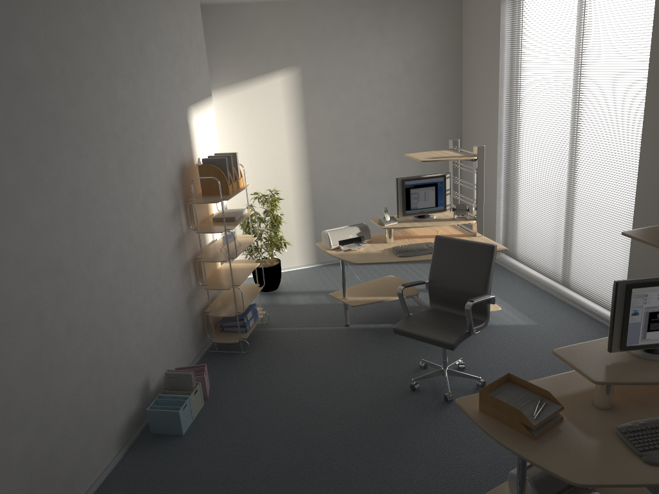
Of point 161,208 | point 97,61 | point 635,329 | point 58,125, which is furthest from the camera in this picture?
point 161,208

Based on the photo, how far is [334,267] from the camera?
6.84m

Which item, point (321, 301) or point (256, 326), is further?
point (321, 301)

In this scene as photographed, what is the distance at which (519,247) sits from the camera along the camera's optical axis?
247 inches

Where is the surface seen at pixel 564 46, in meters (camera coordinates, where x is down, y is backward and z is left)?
(-1.85, -5.27, -2.17)

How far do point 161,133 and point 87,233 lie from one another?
3.97 feet

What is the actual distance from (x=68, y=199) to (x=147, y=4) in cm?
175

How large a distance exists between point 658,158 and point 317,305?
3274mm

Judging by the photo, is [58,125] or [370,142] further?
[370,142]

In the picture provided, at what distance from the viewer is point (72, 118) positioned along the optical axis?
3.33 m

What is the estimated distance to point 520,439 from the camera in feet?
8.34

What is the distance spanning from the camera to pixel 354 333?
5197 millimetres

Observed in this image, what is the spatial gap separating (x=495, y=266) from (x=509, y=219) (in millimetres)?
565

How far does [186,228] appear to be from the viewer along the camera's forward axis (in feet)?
15.7

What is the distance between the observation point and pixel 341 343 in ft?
16.5

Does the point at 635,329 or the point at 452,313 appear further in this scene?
the point at 452,313

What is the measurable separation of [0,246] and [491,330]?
12.7 ft

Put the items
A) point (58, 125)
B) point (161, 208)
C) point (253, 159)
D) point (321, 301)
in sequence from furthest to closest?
1. point (253, 159)
2. point (321, 301)
3. point (161, 208)
4. point (58, 125)

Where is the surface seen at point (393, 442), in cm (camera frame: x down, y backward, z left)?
(127, -371, -42)

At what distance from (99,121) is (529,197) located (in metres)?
4.25

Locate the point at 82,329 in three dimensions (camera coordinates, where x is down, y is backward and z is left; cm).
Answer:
(49, -342, 148)

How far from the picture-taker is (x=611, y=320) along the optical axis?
2753mm

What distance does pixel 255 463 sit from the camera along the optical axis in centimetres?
362
